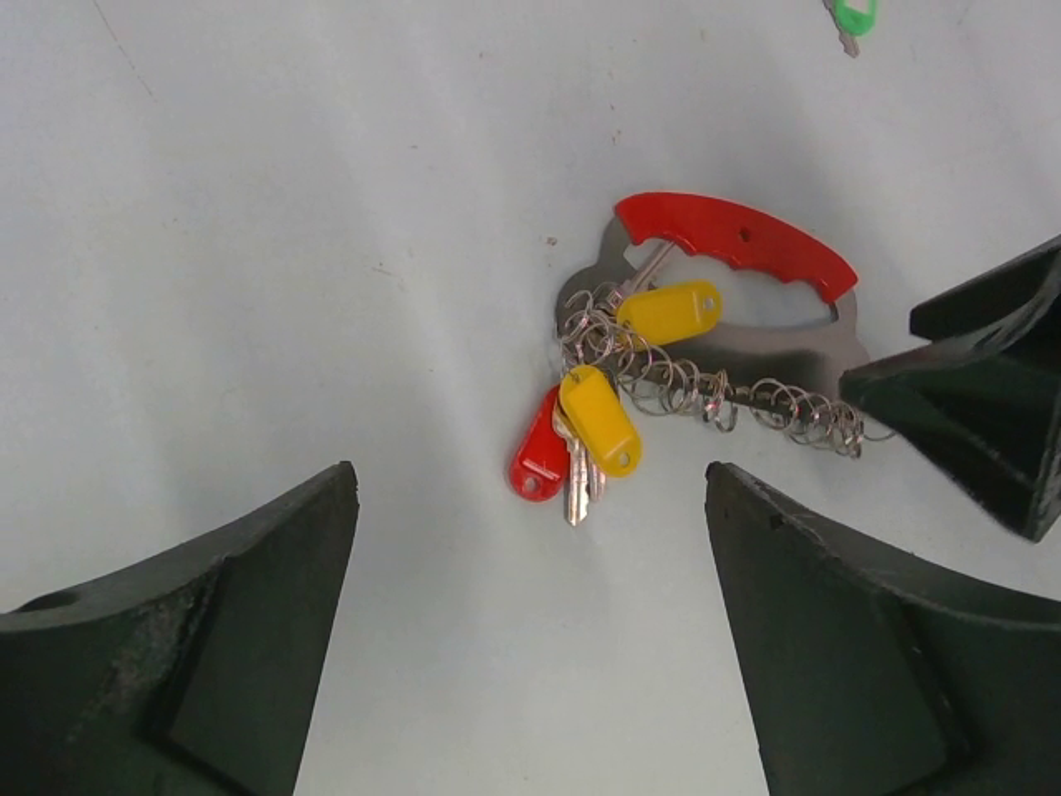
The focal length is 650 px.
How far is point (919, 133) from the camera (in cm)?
32.6
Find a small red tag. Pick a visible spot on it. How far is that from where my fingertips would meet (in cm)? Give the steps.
Where the fingertips would meet: pixel (528, 480), depth ≈ 14.9 cm
Small red tag: pixel (534, 453), depth ≈ 24.9 cm
Ahead = object depth - fingertip depth = 24.9 - 14.9 = 10.0 cm
Right of the fingertips ≈ 0.1 cm
Down from the fingertips ≈ 0.2 cm
Total distance = sqrt(ahead^2 + right^2 + down^2) = sqrt(10.0^2 + 0.1^2 + 0.2^2) = 10.0 cm
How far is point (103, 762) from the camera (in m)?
0.07
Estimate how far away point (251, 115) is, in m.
0.25
